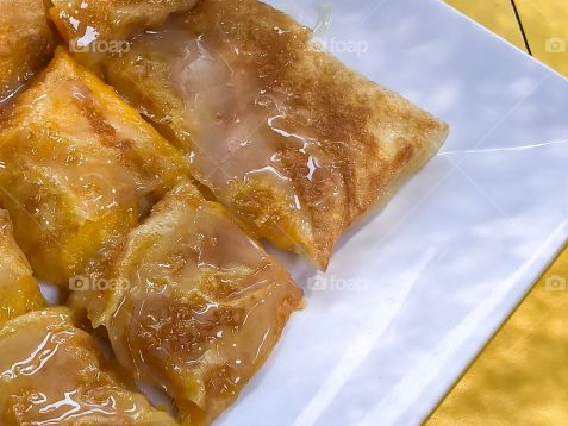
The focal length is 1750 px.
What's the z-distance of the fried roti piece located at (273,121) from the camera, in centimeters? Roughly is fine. 49 centimeters from the camera.
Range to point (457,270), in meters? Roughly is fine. 0.47 meters.
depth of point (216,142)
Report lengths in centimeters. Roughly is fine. Looks like 49 centimeters.
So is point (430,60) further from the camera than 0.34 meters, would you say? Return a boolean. true
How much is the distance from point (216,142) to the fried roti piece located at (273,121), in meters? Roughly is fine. Best guess: 0.02 meters.
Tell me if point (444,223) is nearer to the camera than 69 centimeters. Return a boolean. true
